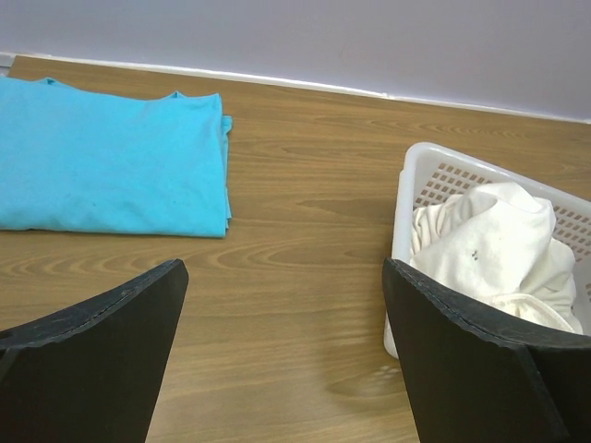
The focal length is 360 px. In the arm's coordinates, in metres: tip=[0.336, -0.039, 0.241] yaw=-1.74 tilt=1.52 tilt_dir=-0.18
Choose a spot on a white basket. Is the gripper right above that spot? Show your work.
White basket: pixel (438, 173)
Where the gripper would land: (234, 387)
Error right in the picture: about 0.215 m
Error up in the picture: about 0.236 m
Picture right, in the arm's axes = (cos(yaw), sin(yaw)) = (cos(-1.74), sin(-1.74)) = (-0.168, -0.986)
Picture up, in the arm's axes = (-sin(yaw), cos(yaw)) = (0.986, -0.168)
Move = error right * picture right + error up * picture up = 0.215 * (-0.168, -0.986) + 0.236 * (0.986, -0.168) = (0.197, -0.252) m
Target = tip + move = (0.336, -0.039) + (0.197, -0.252) = (0.533, -0.291) m
Distance to move = sqrt(0.197^2 + (-0.252)^2) = 0.320 m
Lined up (within 0.02 m)? 0.320 >= 0.02, so no
